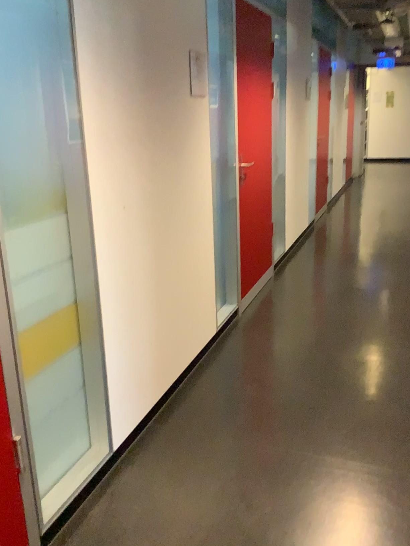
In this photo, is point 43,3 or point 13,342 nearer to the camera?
point 13,342

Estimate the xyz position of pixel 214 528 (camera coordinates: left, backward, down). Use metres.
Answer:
(-0.03, -1.93, 0.90)

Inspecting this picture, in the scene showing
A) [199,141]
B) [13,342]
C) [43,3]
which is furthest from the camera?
[199,141]

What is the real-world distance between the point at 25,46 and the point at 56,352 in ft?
3.52

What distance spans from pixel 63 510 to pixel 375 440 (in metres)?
1.33

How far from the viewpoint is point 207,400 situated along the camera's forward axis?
2781 millimetres

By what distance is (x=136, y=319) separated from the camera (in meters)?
2.31

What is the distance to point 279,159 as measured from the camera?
4573 mm

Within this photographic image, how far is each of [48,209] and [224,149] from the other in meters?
1.79

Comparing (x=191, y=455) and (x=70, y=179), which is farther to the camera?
(x=191, y=455)

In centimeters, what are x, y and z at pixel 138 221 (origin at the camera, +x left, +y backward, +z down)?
(28, -226, -22)

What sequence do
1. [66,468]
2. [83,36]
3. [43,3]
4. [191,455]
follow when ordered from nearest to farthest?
[43,3] < [83,36] < [66,468] < [191,455]

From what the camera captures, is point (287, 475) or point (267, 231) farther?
point (267, 231)

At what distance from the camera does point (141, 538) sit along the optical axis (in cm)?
190

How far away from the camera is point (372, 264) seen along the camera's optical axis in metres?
4.93

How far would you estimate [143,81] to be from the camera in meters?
2.21

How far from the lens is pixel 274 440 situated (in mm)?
2413

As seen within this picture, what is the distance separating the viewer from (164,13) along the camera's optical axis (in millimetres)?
2370

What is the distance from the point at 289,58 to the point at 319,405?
3.14 m

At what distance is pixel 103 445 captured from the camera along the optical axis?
2203 millimetres

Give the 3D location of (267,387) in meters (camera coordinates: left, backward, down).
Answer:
(-0.33, -2.87, 0.61)

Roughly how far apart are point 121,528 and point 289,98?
380 cm

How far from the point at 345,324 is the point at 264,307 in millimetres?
652
